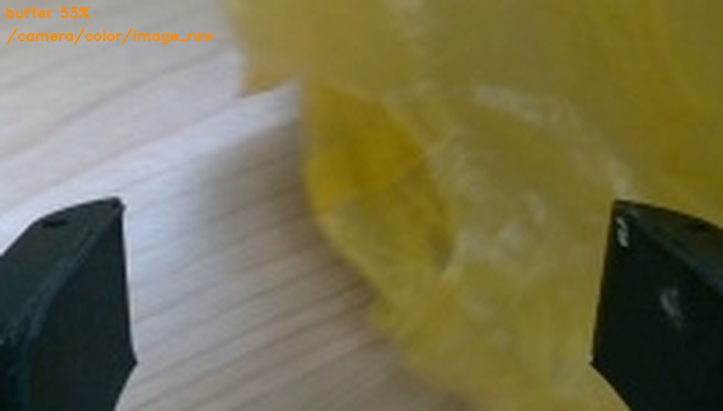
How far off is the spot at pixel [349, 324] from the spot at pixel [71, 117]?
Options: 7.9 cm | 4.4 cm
7.9 cm
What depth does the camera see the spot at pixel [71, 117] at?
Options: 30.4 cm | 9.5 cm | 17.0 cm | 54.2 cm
17.0 cm
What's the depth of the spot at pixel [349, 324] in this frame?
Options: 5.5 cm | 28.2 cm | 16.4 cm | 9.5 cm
16.4 cm
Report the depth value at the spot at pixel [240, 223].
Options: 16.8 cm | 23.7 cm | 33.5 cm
16.8 cm
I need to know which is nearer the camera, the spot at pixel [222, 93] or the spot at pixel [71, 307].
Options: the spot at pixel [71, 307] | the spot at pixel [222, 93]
the spot at pixel [71, 307]
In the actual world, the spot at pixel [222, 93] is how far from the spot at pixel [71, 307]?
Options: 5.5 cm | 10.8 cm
10.8 cm
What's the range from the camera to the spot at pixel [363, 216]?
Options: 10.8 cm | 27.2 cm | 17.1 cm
17.1 cm
